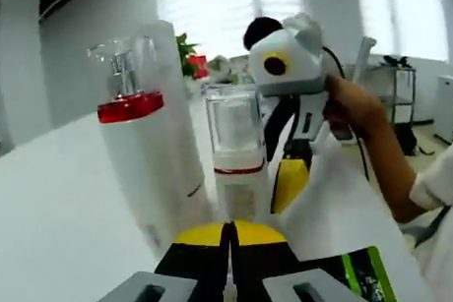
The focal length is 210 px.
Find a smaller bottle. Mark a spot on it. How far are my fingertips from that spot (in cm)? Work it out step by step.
Where the fingertips would meet: at (221, 207), depth: about 12.4 cm
Smaller bottle: at (240, 167), depth: about 11.3 cm
Forward = object depth - fingertip depth = 11.3 - 12.4 = -1.1 cm
Right of the fingertips: about 1.1 cm
Down from the fingertips: about -2.8 cm
Distance = sqrt(forward^2 + right^2 + down^2) = sqrt((-1.1)^2 + 1.1^2 + (-2.8)^2) = 3.2 cm
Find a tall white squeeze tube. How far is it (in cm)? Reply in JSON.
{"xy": [183, 152], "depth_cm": 16.6}
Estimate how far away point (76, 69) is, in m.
2.500
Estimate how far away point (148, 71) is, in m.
0.122
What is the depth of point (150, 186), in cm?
12.2
